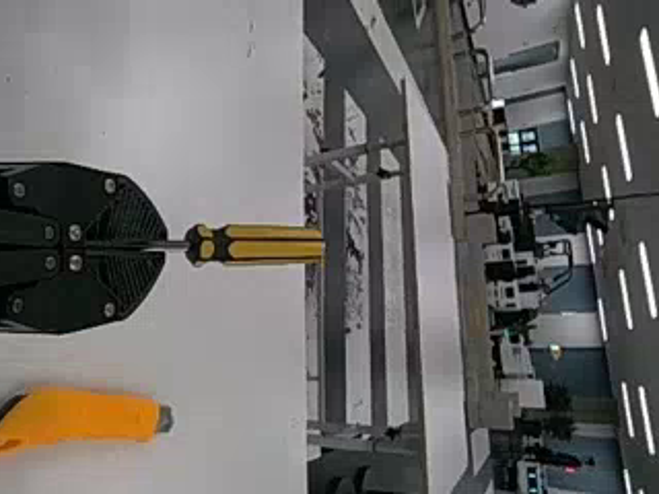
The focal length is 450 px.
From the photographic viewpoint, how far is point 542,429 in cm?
1222.7

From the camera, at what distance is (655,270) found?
7058 mm

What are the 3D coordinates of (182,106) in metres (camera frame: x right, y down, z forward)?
(-0.141, -0.135, 0.419)

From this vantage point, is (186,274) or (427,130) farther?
(427,130)

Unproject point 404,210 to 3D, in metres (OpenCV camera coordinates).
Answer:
(0.681, -0.332, 4.158)

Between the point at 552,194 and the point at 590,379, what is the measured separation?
16.037 feet

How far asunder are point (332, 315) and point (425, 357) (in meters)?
1.343

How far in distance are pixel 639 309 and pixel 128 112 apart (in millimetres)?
9833

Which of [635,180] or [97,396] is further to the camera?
[635,180]

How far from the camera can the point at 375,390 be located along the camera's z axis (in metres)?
2.986

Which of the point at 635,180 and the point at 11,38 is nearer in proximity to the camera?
the point at 11,38

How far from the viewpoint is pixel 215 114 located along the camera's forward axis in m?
0.465

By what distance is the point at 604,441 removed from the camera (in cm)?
1157.5

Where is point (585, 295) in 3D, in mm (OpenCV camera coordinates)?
(6706, 1270, 12102)

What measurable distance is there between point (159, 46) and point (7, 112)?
172mm

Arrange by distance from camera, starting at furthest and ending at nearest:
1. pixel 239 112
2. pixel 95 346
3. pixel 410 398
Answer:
pixel 410 398
pixel 239 112
pixel 95 346

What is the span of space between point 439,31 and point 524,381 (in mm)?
7239

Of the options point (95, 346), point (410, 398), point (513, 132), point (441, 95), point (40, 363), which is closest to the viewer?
point (40, 363)

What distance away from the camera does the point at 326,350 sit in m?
2.379

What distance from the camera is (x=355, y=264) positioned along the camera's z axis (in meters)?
2.891

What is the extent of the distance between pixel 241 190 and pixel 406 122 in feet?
3.105

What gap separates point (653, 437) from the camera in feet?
26.756

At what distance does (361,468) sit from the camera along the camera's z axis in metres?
2.654
